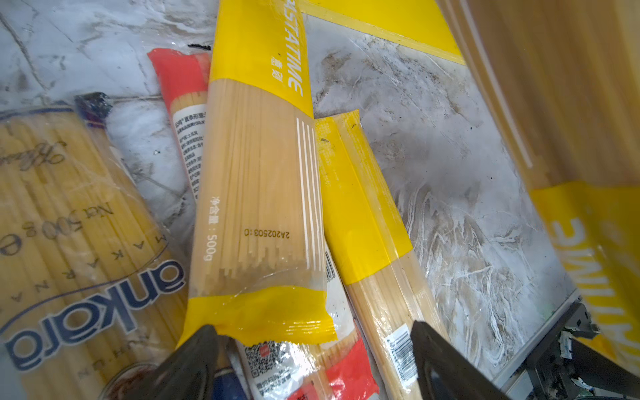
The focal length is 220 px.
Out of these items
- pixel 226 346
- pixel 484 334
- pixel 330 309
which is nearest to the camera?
pixel 226 346

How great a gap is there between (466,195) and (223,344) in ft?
1.12

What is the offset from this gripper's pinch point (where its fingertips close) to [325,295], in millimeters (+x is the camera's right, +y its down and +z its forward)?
(6, 0, 52)

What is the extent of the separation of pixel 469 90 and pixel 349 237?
40.0cm

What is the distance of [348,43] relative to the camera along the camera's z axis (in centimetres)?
29.5

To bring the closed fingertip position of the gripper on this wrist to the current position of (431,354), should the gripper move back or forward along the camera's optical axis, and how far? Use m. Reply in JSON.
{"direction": "back", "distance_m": 0.017}

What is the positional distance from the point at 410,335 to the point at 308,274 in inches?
4.63

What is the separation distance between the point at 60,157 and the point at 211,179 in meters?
0.08

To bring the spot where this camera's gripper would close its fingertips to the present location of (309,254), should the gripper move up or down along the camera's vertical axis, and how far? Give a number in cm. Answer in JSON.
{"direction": "up", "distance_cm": 2.6}

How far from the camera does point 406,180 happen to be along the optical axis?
0.28 metres

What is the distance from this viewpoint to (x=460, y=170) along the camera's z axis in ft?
1.09

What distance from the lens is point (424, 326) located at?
88 millimetres

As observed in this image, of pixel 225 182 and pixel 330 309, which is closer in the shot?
pixel 225 182

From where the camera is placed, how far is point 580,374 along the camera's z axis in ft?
0.99

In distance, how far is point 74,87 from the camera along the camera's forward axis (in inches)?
6.15

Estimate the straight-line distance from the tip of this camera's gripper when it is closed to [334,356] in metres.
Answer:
0.08

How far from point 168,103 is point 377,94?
0.24 m

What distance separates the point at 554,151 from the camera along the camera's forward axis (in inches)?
3.53

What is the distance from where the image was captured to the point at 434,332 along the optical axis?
8.5 centimetres

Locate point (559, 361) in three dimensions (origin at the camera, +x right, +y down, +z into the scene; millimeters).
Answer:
(328, 189, 303)

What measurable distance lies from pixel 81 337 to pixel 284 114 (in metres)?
0.16

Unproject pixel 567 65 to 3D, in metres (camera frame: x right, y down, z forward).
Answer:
(0.085, -0.046, 0.076)

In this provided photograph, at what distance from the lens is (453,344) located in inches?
9.55

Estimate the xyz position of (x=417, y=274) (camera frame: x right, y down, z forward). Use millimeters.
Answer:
(95, 56, 211)

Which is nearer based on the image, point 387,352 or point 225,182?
point 225,182

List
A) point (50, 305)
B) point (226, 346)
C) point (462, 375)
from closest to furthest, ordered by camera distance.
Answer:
point (462, 375) < point (50, 305) < point (226, 346)
